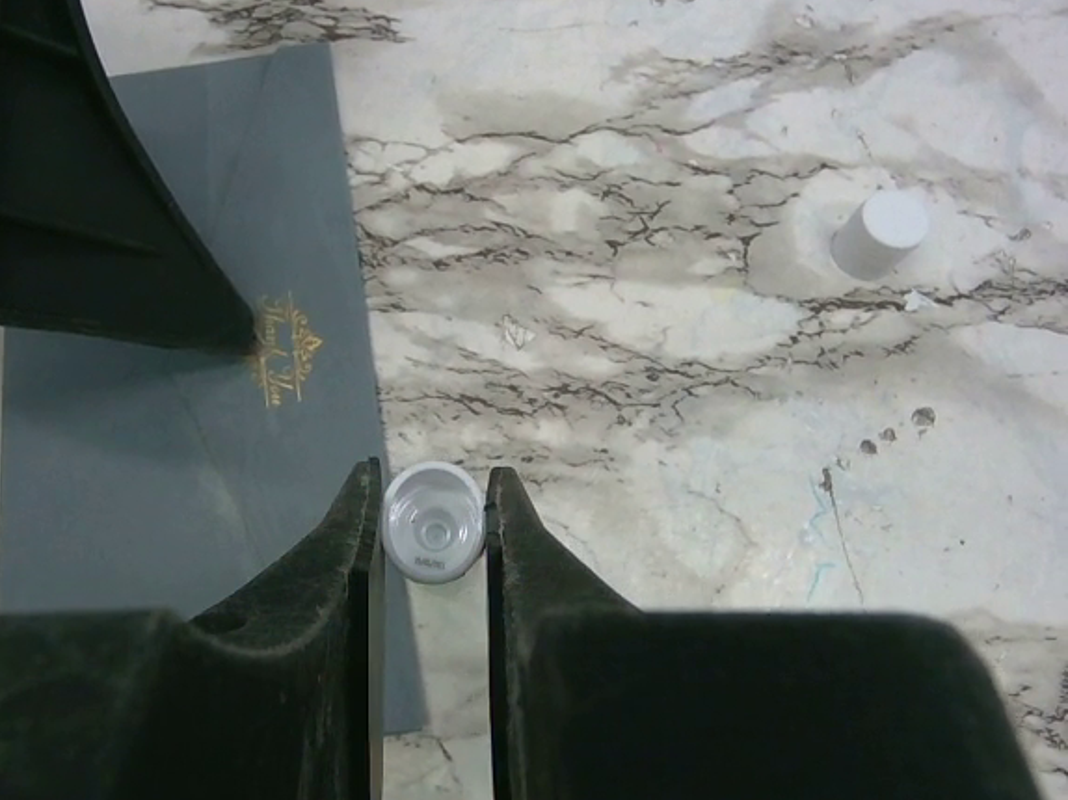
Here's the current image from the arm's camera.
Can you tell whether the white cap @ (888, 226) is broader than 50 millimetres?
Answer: no
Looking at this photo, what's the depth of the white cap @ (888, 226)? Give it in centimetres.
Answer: Close to 20.8 centimetres.
